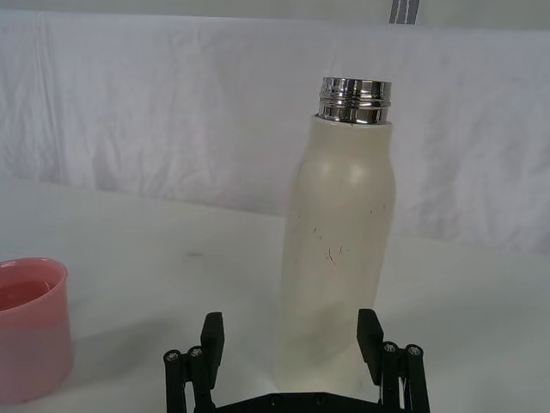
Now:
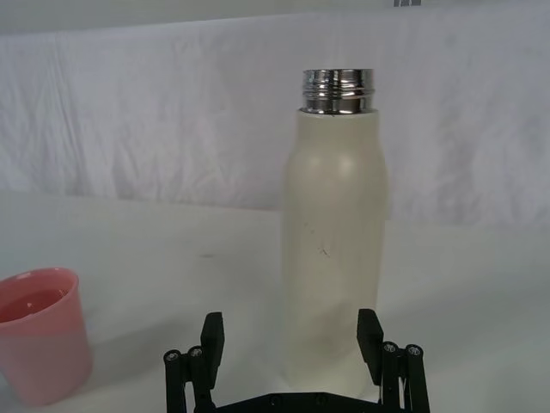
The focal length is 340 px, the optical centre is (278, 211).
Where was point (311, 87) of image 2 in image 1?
[330, 94]
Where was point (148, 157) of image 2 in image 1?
[133, 150]
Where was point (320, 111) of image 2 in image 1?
[337, 118]
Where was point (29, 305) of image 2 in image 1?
[10, 296]
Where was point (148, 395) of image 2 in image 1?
[133, 394]
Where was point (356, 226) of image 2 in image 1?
[363, 234]
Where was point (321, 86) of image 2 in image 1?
[340, 94]
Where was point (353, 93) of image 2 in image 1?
[370, 104]
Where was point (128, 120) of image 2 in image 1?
[115, 110]
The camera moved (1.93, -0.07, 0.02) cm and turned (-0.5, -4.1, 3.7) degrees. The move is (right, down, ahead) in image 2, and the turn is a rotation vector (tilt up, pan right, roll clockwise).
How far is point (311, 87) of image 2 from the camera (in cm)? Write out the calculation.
Same point in image 1: (330, 94)
Lens distortion: small
With the camera's turn undone = (330, 94) rotated by (0.5, 4.1, -3.7) degrees = (347, 85)
Shift in x = 347 - 311 = 36 px
Pixels from centre = 347 - 278 = 69 px
Depth = (focal length × move right - pixels from centre × move ahead) / shift = (340 × 1.93 - 69 × 0.02) / 36 = (656.2 - 1.38) / 36 = 654.82 / 36 = 18.2 cm
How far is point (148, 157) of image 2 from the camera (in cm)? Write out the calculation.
Same point in image 1: (133, 150)
Lens distortion: small
With the camera's turn undone = (133, 150) rotated by (0.5, 4.1, -3.7) degrees = (157, 157)
Shift in x = 157 - 148 = 9 px, too small to triangulate
Estimated depth ≈ 68.0 cm
